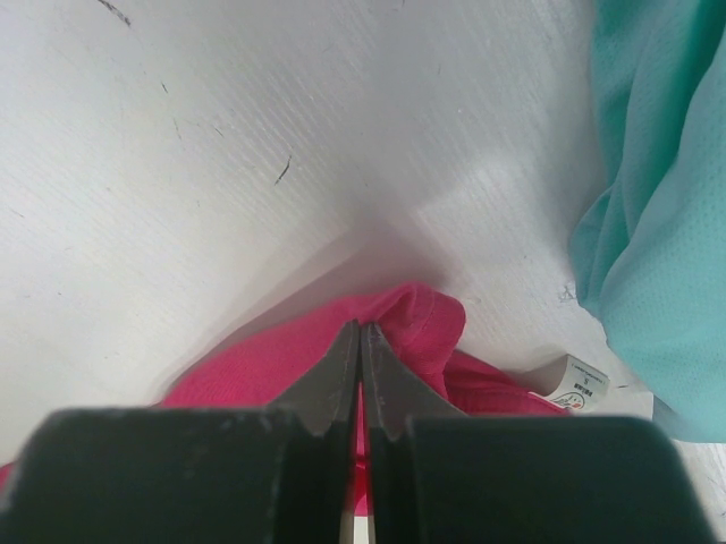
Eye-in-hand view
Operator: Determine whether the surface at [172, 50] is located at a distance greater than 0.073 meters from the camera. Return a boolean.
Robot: true
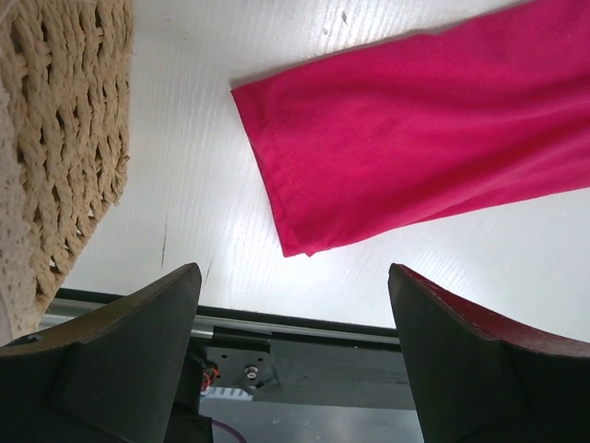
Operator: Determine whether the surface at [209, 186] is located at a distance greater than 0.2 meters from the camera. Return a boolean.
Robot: true
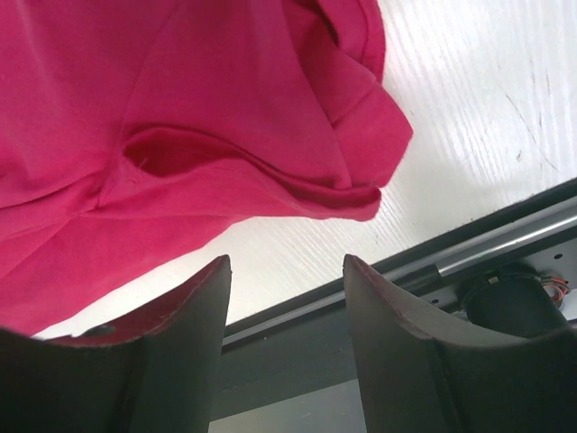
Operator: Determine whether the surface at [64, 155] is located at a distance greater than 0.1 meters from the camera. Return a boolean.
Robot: true
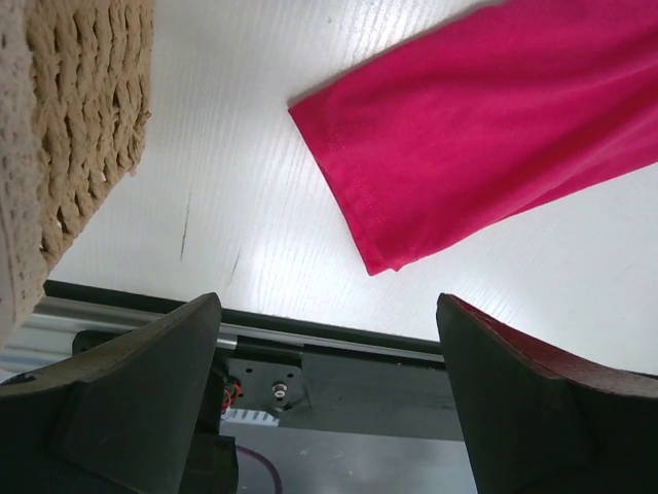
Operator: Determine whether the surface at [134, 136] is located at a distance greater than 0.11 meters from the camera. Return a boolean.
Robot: true
